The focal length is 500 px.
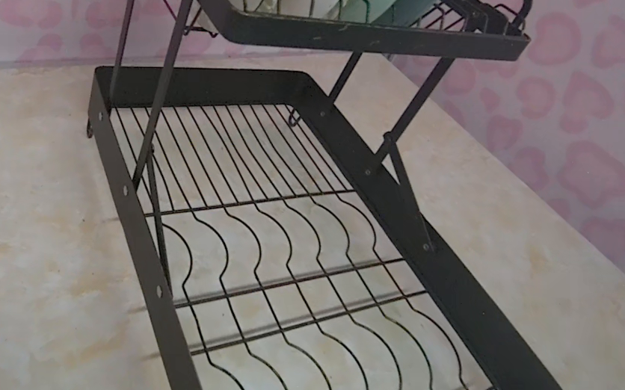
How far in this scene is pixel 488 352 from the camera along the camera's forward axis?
1.608 feet

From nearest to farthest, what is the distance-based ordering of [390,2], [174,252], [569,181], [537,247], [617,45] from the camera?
[390,2]
[174,252]
[537,247]
[617,45]
[569,181]

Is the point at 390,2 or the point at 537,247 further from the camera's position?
the point at 537,247

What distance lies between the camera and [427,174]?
0.73 metres

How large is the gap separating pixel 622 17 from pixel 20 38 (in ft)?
2.57

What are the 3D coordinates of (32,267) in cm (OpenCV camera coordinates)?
(-23.2, 5.8, 37.9)

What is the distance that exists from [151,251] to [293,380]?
0.509ft

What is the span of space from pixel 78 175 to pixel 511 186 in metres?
0.60

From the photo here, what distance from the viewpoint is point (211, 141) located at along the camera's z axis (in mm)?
581

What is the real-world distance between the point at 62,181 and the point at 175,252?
130 millimetres

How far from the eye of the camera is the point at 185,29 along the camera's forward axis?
310mm

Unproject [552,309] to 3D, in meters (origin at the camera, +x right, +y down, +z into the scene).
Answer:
(0.247, 0.112, 0.639)

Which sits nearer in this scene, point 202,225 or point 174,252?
point 174,252

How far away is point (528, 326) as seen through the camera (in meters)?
0.60

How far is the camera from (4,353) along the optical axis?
0.33 m

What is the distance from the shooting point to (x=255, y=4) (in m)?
0.28

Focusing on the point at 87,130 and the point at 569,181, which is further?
the point at 569,181

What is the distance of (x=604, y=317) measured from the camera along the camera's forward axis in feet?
2.20

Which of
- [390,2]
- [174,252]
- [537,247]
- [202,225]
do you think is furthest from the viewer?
[537,247]

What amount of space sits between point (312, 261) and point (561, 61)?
0.52m

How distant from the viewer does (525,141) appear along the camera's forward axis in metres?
0.88

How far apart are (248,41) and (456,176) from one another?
1.750 feet

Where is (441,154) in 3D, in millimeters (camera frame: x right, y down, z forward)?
(171, -58, 780)
